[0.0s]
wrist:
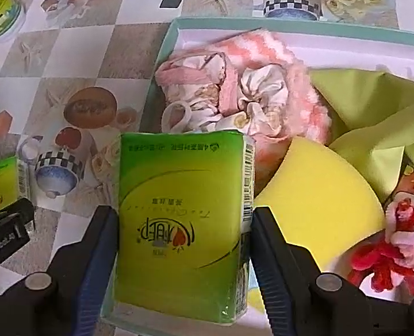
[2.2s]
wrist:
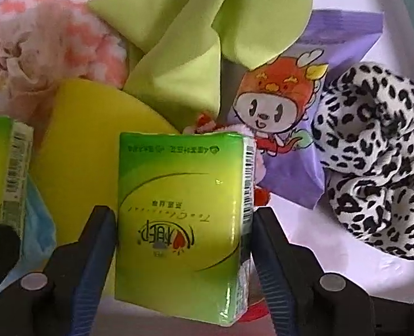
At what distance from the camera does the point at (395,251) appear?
0.143 m

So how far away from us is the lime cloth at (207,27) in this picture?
0.123 m

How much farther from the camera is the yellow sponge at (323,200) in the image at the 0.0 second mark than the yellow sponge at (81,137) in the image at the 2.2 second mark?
0.043 m

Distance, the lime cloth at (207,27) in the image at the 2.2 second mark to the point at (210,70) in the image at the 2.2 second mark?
0.031 m

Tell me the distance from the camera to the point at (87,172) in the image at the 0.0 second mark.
0.273 m

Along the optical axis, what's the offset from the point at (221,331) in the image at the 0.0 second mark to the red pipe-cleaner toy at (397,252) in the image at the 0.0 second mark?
-0.042 m

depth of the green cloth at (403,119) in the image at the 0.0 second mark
0.175 m

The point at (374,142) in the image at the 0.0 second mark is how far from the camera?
0.184 m

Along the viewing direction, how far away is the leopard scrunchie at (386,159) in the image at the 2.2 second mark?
0.134 m

